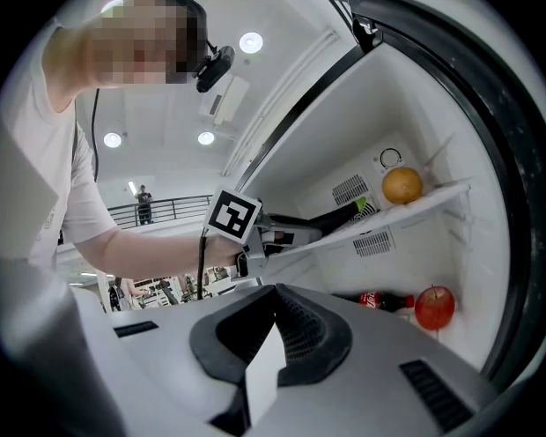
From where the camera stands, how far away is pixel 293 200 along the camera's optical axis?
42.6 centimetres

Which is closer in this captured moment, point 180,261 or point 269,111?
point 180,261

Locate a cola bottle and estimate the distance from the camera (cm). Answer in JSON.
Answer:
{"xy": [382, 301], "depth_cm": 22.2}

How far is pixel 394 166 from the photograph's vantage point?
0.21 meters

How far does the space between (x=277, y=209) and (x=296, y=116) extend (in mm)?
259

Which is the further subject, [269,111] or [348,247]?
[269,111]

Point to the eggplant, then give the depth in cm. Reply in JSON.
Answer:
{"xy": [335, 217], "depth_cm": 23.3}

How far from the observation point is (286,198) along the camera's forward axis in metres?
0.41

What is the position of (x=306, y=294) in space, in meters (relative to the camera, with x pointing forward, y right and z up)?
(0.085, 0.024, -0.054)

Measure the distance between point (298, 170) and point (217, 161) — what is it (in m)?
5.75

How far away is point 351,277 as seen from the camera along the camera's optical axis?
1.050ft

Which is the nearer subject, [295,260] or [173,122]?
[295,260]

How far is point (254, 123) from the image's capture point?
3.63 metres

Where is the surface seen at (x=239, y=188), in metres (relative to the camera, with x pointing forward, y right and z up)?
(0.286, -0.073, 0.065)

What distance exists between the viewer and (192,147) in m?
4.09

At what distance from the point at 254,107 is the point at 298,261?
15.993 ft

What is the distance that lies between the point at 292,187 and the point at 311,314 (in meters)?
0.31

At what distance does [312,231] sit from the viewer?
216mm

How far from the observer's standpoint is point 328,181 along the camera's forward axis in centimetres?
33.7

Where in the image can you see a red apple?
[434, 308]
